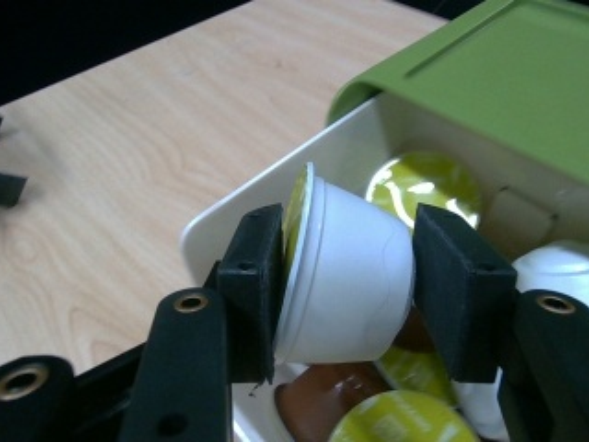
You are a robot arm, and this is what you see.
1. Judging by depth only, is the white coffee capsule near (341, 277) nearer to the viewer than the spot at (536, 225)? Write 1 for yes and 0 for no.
1
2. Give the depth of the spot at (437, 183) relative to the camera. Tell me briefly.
The depth at the spot at (437, 183) is 0.188m.
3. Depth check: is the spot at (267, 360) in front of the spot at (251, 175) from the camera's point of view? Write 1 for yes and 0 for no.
1
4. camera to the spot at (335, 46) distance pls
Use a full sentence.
Along the camera's viewing axis, the spot at (335, 46) is 0.430m out.
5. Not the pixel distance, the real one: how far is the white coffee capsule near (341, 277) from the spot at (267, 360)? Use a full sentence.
Between the white coffee capsule near (341, 277) and the spot at (267, 360), the distance is 0.023m.
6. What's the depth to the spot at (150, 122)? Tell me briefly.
The depth of the spot at (150, 122) is 0.356m.
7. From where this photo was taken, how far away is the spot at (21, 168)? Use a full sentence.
The spot at (21, 168) has a depth from the camera of 0.324m.
